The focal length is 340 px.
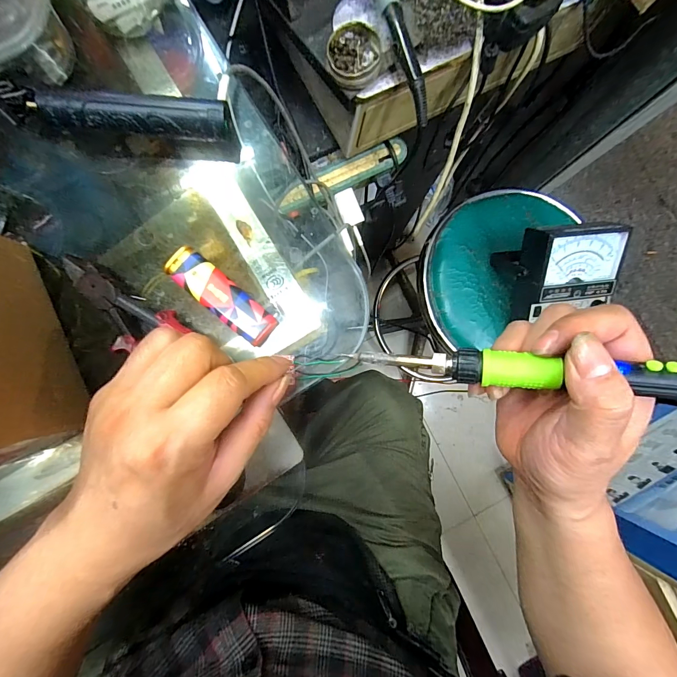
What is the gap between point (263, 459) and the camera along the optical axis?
35.1 centimetres

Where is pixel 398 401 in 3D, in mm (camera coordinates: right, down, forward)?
(89, 94, 510)

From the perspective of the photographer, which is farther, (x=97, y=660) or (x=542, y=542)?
(x=97, y=660)

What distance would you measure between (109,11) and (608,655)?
0.589 metres

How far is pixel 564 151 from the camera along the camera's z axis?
58.8cm

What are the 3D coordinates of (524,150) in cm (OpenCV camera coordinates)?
(36.8, -37.2, 68.1)

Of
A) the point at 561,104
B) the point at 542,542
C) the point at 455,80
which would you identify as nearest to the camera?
the point at 542,542

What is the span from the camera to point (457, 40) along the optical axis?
0.286 m

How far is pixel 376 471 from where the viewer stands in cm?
46.5

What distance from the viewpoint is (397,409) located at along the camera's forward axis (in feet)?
1.648

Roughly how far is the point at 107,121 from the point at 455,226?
0.452 metres

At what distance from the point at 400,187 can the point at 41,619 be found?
1.599 ft

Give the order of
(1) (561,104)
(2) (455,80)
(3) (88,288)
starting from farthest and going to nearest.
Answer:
(1) (561,104), (2) (455,80), (3) (88,288)

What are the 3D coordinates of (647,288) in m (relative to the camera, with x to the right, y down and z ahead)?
(1.075, -0.173, 1.197)

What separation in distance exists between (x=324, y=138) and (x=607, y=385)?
37.9 centimetres

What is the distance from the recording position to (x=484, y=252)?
0.528 meters

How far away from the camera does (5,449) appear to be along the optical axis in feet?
0.537

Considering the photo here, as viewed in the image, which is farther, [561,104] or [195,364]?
[561,104]

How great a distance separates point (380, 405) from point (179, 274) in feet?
1.136

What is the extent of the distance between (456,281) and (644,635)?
413 mm

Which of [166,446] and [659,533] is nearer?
[166,446]

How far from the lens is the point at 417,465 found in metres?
0.475

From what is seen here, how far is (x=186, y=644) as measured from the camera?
315 millimetres
